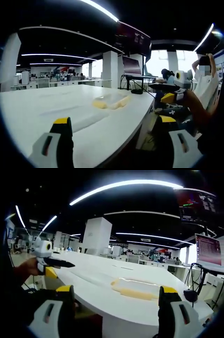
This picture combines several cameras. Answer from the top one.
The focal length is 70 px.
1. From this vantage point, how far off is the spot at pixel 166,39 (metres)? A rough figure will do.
Approximately 2.45 m.
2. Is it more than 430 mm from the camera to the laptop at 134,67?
Yes.
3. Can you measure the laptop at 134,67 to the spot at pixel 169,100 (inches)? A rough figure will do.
Approximately 33 in.
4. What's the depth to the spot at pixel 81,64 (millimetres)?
Approximately 5601 mm.
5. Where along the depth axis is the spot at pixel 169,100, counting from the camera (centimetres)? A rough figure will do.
Approximately 17 cm.
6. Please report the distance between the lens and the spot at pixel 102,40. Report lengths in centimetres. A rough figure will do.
Approximately 313 cm.
